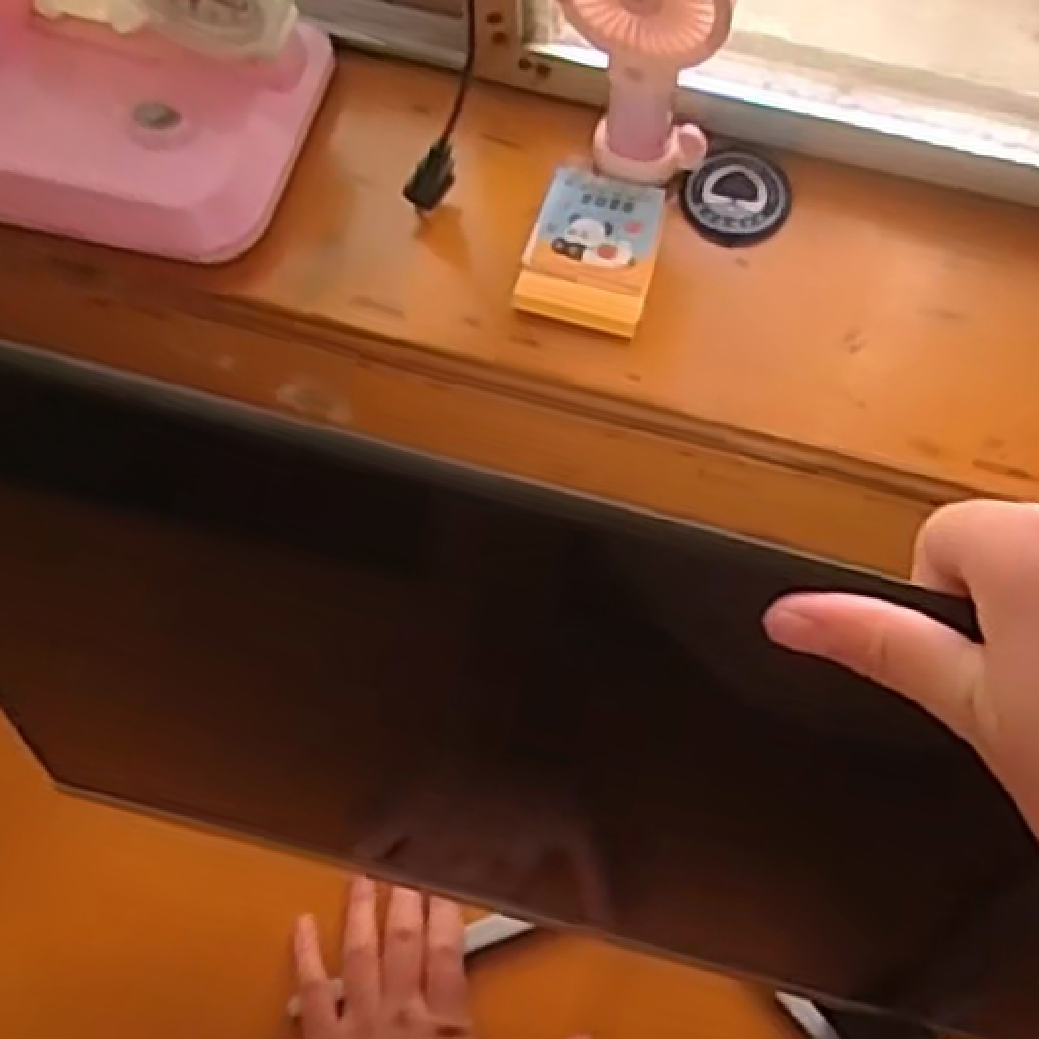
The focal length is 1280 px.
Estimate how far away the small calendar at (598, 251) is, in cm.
65.9
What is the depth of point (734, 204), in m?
0.677
